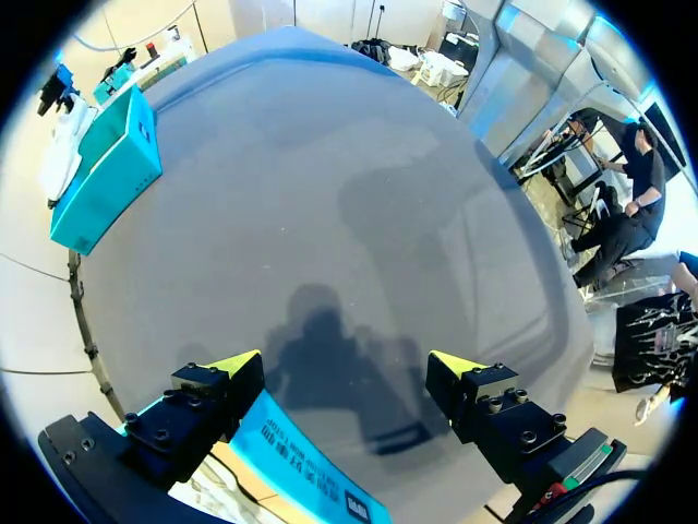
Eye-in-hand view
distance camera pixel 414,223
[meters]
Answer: 0.35 meters.
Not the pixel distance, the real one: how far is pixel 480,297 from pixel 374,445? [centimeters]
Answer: That's roughly 29 centimeters.
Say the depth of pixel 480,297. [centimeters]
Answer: It's 33 centimeters away.
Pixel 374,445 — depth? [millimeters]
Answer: Estimated at 264 millimeters.
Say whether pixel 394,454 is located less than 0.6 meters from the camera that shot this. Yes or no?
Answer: yes
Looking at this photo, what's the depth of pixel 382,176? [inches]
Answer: I'd estimate 14 inches.
